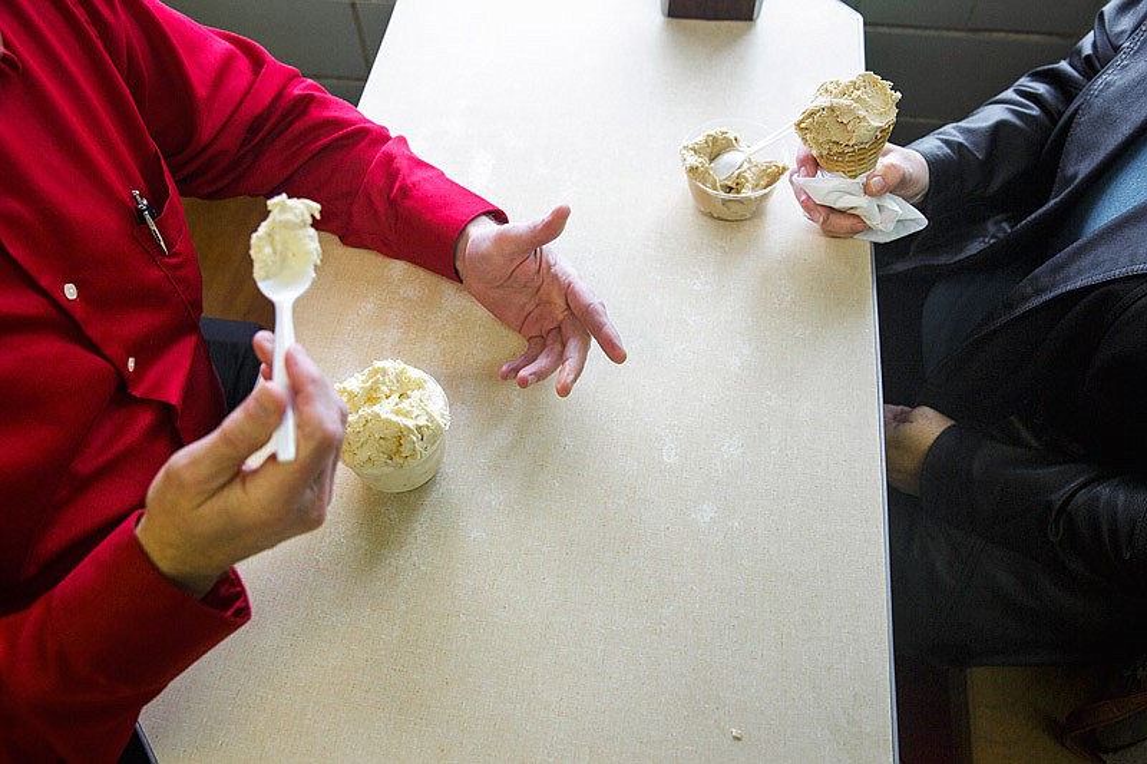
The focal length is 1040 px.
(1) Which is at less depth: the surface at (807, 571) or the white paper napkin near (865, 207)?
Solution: Pretty sure it's the surface at (807, 571).
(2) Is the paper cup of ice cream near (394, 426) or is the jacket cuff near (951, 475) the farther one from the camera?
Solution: The more distant is the jacket cuff.
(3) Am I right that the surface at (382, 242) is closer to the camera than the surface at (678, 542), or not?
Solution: no
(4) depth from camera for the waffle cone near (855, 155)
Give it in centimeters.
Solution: Depth: 87.7 centimeters.
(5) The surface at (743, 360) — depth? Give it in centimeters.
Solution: I'd estimate 84.0 centimeters.
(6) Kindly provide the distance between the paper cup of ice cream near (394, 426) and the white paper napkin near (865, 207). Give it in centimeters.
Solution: Approximately 44.7 centimeters.
